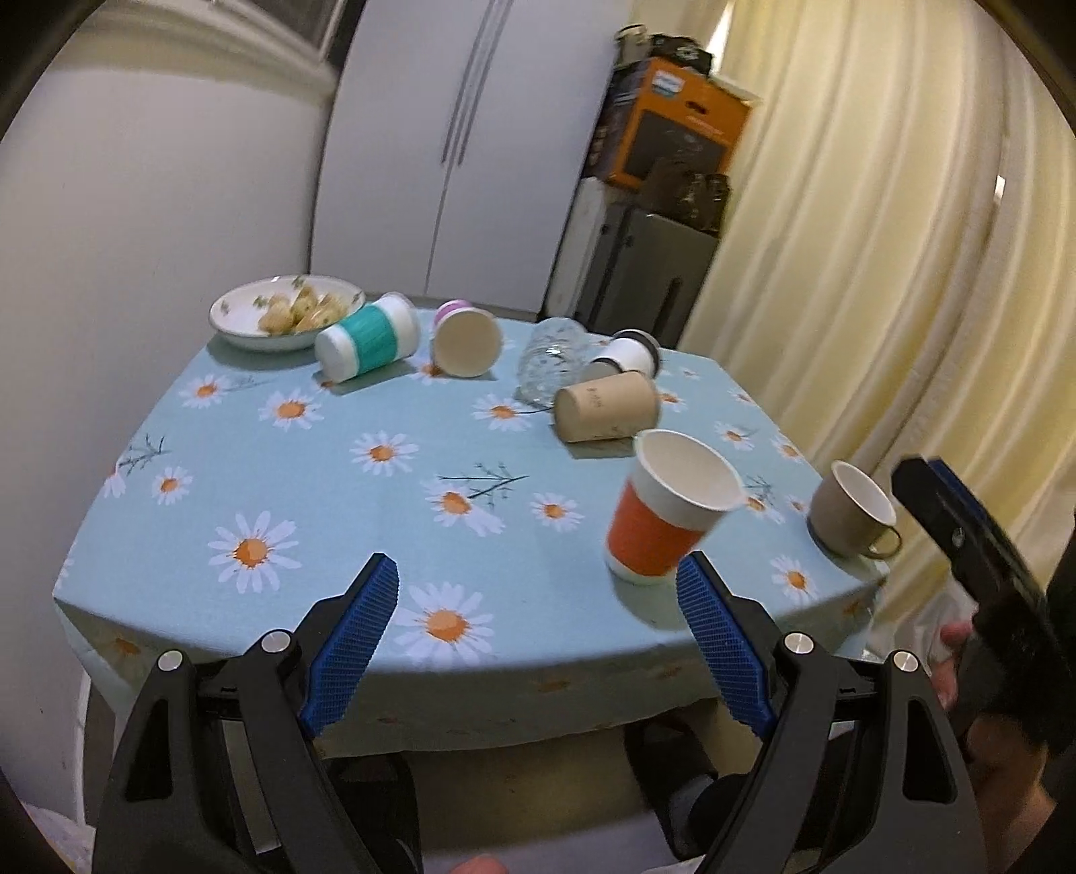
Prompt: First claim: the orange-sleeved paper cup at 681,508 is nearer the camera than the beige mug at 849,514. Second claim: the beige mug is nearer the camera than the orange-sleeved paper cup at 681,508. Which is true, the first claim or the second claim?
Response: the first claim

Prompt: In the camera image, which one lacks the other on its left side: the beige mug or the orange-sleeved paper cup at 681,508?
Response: the orange-sleeved paper cup

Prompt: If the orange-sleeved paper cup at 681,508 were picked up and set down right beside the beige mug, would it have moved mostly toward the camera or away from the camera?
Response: away from the camera

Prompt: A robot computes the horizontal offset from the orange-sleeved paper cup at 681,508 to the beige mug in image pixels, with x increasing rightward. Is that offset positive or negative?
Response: positive

